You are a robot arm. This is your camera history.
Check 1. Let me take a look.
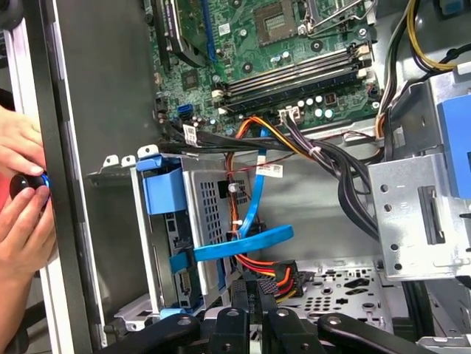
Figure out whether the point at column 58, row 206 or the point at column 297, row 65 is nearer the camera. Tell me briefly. It looks like the point at column 58, row 206 is nearer.
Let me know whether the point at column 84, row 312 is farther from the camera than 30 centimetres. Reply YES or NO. NO
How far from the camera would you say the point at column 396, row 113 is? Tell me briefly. Its depth is about 21.1 centimetres.
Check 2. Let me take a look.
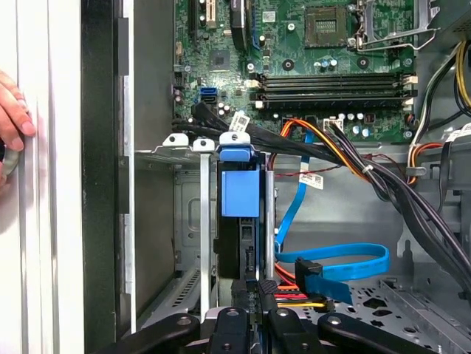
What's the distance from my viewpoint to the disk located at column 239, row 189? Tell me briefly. The camera is 16.7 centimetres from the disk located at column 239, row 189.
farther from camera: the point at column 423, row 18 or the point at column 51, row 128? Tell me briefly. Farther: the point at column 51, row 128
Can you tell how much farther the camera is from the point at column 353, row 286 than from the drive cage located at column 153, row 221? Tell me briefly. Approximately 5.5 centimetres.
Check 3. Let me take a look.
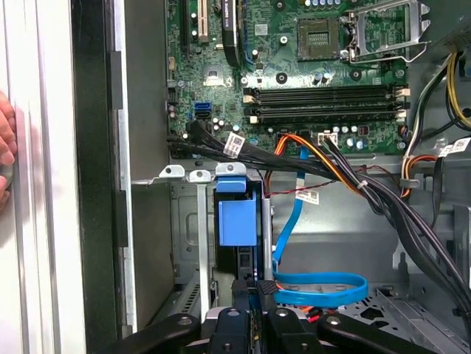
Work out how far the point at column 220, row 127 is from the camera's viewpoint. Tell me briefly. 30.7 centimetres.
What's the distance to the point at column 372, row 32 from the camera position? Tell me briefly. 29.7 centimetres or so.
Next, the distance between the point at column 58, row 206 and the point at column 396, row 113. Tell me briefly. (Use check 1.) Close to 25.6 centimetres.
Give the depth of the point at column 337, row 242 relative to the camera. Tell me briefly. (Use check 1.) The camera is 31.4 centimetres from the point at column 337, row 242.
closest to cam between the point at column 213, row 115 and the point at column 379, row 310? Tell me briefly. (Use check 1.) The point at column 379, row 310, by the look of it.
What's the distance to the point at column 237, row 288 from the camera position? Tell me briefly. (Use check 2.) About 15.3 centimetres.
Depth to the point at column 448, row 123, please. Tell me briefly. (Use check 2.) Maybe 29.7 centimetres.
